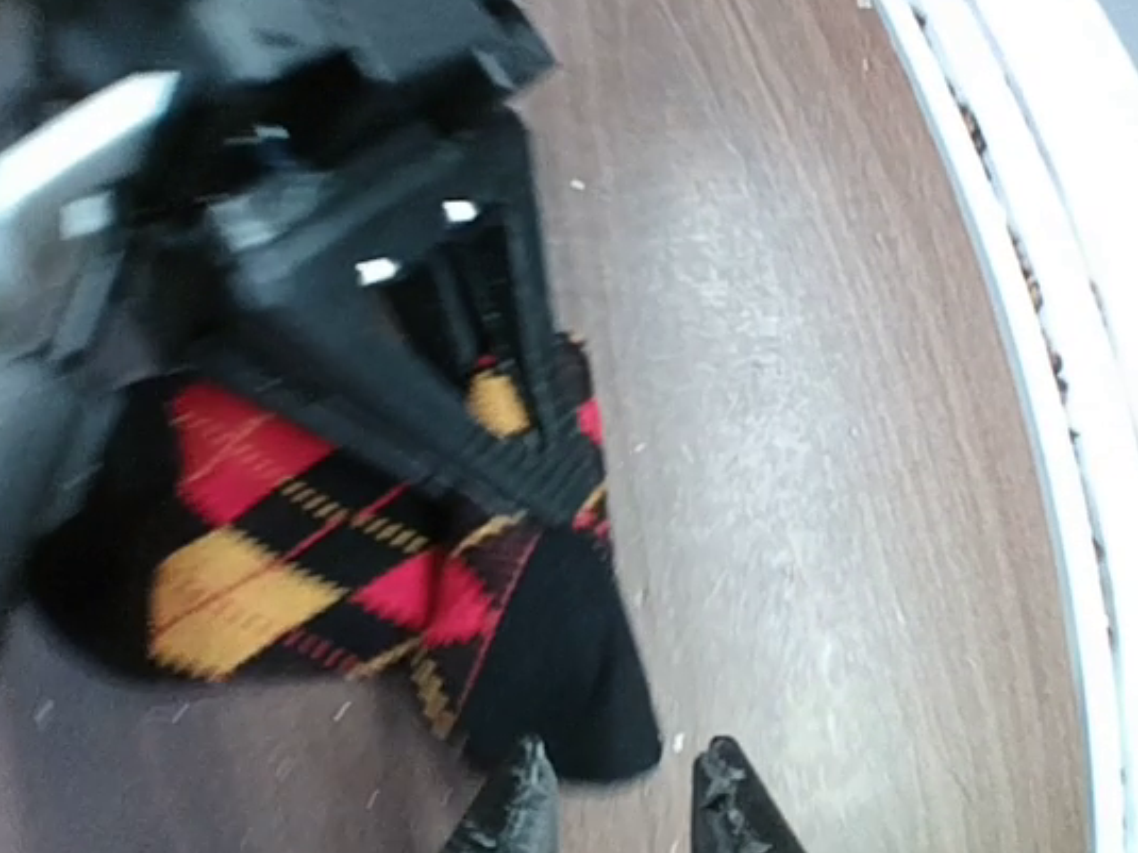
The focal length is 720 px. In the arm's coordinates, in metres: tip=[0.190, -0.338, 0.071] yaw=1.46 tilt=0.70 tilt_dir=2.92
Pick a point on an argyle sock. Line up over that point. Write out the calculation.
Argyle sock: at (230, 552)
Going straight down, the gripper lands at: (609, 730)
Offset right in the picture ≈ -0.085 m
Offset up in the picture ≈ 0.031 m
Picture right, in the arm's axes = (cos(yaw), sin(yaw)) = (cos(1.46), sin(1.46)) = (0.111, 0.994)
Picture up, in the arm's axes = (-sin(yaw), cos(yaw)) = (-0.994, 0.111)
Move = offset right × picture right + offset up × picture up = -0.085 × (0.111, 0.994) + 0.031 × (-0.994, 0.111) = (-0.040, -0.081) m
Goal = tip + move = (0.190, -0.338) + (-0.040, -0.081) = (0.150, -0.419) m
Length of the move = √((-0.040)² + (-0.081)²) = 0.090 m
Lined up before the move (within 0.02 m)? 0.090 ≥ 0.02, so no
